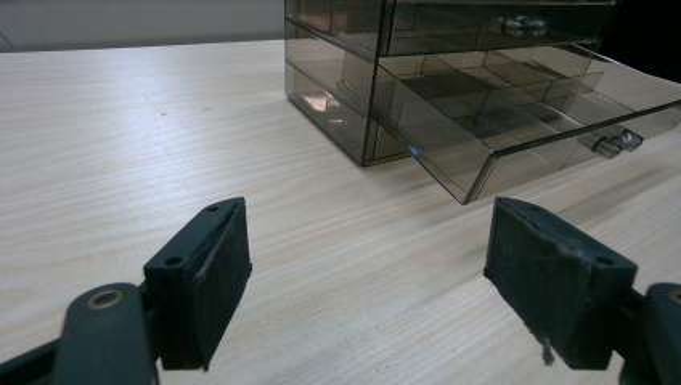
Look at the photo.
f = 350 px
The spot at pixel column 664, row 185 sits 10.7 in from the camera.
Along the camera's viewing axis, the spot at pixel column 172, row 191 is 7.6 in out.
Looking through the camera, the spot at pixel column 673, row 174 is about 11.4 in away.
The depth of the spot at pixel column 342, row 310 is 5.8 in.
